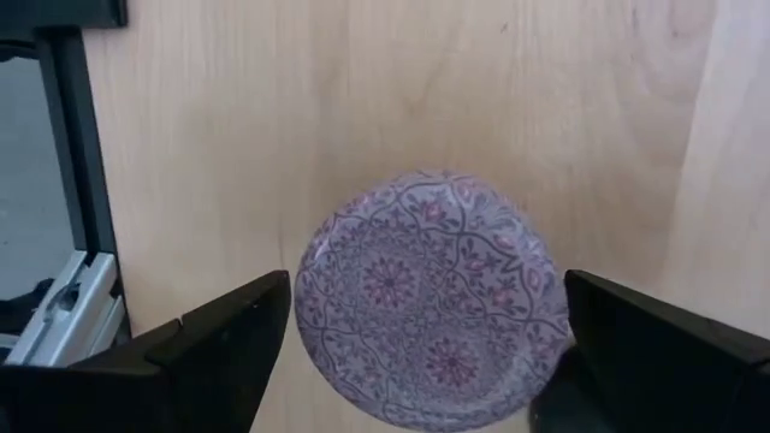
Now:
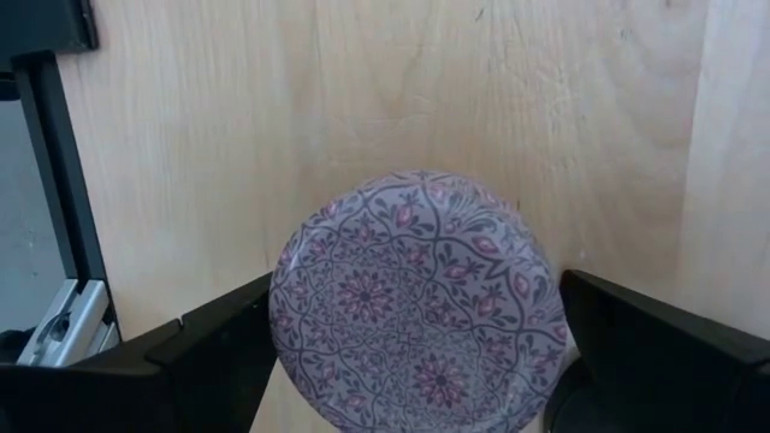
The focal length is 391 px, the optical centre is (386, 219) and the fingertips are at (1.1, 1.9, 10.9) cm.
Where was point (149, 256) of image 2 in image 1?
[163, 234]
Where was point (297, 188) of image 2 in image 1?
[317, 178]
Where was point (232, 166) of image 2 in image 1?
[254, 153]
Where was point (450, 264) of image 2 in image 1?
[471, 257]
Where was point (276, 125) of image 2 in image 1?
[300, 116]
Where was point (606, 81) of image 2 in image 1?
[614, 98]
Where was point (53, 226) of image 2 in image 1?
[65, 197]
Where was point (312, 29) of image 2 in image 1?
[342, 27]
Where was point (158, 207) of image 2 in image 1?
[175, 187]
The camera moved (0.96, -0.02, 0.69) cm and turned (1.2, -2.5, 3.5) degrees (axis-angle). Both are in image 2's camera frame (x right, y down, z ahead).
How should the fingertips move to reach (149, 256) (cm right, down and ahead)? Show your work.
Match in image 1: (163, 234)
Lens distortion: small
Corrected for the turn = (163, 234) rotated by (-1.2, 2.5, -3.5) degrees = (186, 255)
Shift in x = 186 − 149 = 37 px
Pixels from centre = 186 − 386 = -200 px
Depth = (focal length × move right − pixels from centre × move ahead) / shift = (391 × 0.96 − (-200) × 0.69) / 37 = (375.36 − (-138)) / 37 = 513.36 / 37 = 13.9 cm
Right of the camera = (x − centre x) × depth / focal length = (149 − 386) × 13.9 / 391 = -8.4 cm
Down from the camera = (y − centre y) × depth / focal length = (256 − 219) × 13.9 / 391 = 1.3 cm
Offset = (right, down, depth) − fingertips = (-8.4, 1.3, 13.9) − (1.1, 1.9, 10.9) = (-9.5, -0.6, 3.0) cm
Between the fingers? no
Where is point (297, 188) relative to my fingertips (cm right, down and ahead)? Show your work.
Match in image 1: (317, 178)
Lens distortion: small
Corrected for the turn = (317, 178) rotated by (-1.2, 2.5, -3.5) degrees = (332, 190)
Shift in x = 332 − 297 = 35 px
Pixels from centre = 332 − 386 = -54 px
Depth = (focal length × move right − pixels from centre × move ahead) / shift = (391 × 0.96 − (-54) × 0.69) / 35 = (375.36 − (-37.26)) / 35 = 412.62 / 35 = 11.8 cm
Right of the camera = (x − centre x) × depth / focal length = (297 − 386) × 11.8 / 391 = -2.7 cm
Down from the camera = (y − centre y) × depth / focal length = (188 − 219) × 11.8 / 391 = -0.9 cm
Offset = (right, down, depth) − fingertips = (-2.7, -0.9, 11.8) − (1.1, 1.9, 10.9) = (-3.8, -2.8, 0.9) cm
Between the fingers? no
